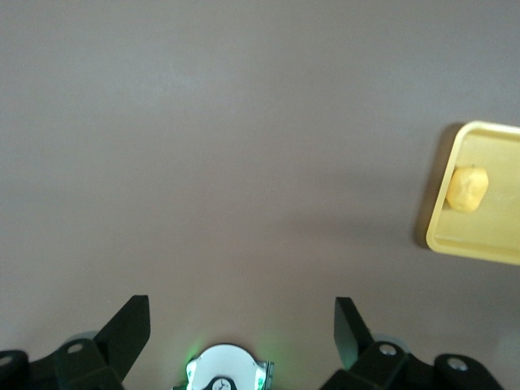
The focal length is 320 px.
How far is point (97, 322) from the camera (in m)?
0.726
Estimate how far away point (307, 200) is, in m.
0.638
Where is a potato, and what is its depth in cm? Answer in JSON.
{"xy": [468, 187], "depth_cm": 59.1}
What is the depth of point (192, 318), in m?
0.712
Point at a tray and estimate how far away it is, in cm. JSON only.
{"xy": [479, 244], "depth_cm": 64.0}
